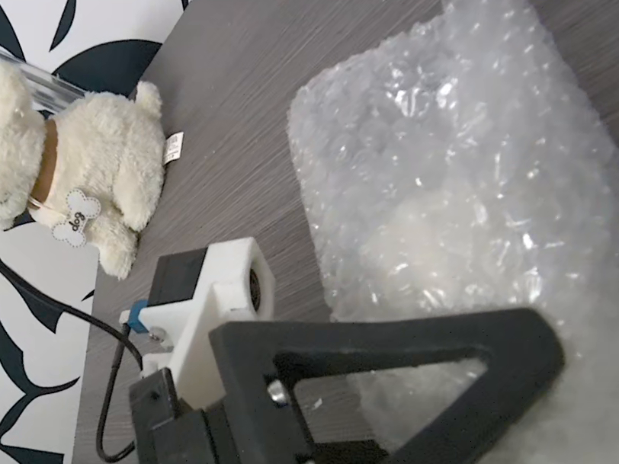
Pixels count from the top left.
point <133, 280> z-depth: 518 mm.
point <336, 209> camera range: 170 mm.
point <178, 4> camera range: 665 mm.
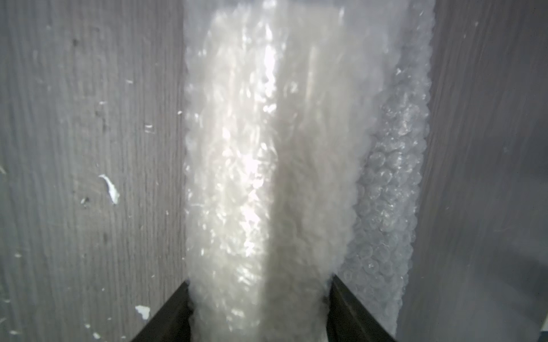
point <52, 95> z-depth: 88 mm.
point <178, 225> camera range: 112 mm.
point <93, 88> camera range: 91 mm.
